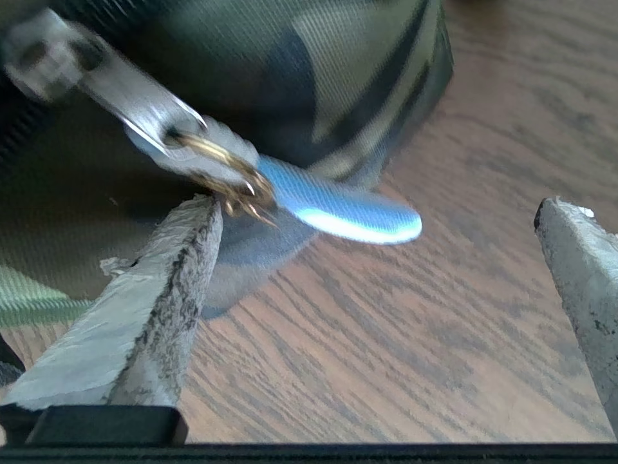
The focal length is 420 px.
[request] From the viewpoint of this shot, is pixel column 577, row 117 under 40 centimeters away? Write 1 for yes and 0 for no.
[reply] 1
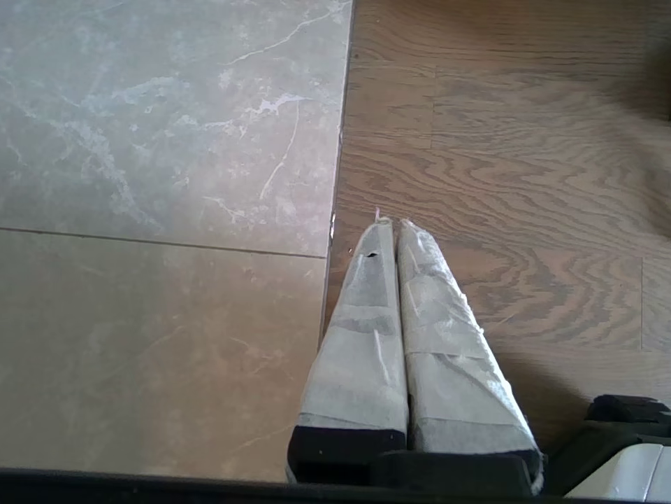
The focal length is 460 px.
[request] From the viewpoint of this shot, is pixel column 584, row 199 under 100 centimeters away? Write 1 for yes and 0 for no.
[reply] 1
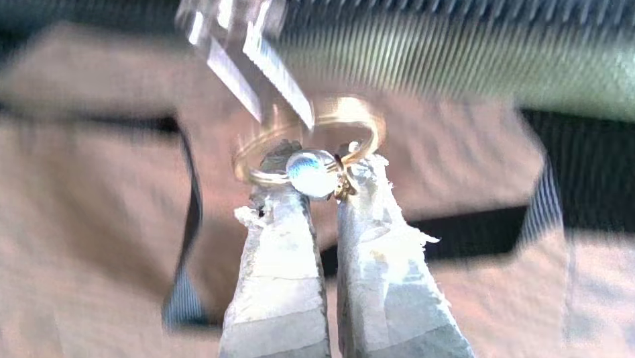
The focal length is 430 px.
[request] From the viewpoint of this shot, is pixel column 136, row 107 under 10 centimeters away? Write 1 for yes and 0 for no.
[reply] 0
